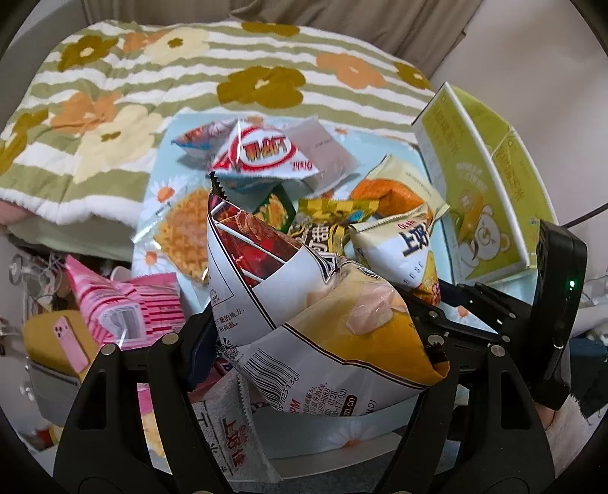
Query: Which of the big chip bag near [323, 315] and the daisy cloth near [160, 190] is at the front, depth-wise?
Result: big chip bag
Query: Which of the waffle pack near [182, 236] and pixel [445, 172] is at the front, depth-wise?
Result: waffle pack near [182, 236]
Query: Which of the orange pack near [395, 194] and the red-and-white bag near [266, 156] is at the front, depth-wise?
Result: red-and-white bag
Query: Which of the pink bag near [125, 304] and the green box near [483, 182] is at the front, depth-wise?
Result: pink bag
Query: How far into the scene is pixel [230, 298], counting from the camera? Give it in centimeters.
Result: 8.2
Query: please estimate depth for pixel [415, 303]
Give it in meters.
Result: 0.156
